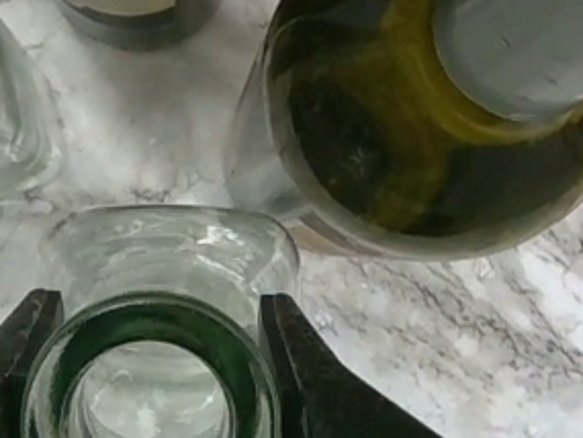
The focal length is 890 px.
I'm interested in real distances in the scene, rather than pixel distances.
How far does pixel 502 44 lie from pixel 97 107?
25.6 cm

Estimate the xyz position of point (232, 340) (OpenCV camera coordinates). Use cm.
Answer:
(-0.8, 1.5, 11.1)

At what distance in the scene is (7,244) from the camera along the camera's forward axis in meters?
0.35

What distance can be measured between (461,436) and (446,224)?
0.21m

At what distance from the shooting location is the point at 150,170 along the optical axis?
355mm

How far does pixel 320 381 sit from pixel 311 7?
0.301 feet

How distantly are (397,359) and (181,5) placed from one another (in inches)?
6.53

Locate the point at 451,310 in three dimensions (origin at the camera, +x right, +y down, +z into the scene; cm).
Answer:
(6.3, 3.7, 36.8)

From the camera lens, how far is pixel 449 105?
149 millimetres

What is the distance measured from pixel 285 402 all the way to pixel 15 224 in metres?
0.27

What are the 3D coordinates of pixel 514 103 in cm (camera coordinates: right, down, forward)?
(3.2, -1.7, 13.4)

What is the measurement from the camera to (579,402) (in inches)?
14.71

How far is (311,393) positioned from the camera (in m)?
0.10

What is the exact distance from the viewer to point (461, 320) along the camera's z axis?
0.37 metres

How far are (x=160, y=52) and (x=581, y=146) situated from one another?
22.3 cm

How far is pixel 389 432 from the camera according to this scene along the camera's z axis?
0.292 feet

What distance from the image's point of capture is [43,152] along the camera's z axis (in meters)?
0.32

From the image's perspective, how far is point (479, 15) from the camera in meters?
0.12
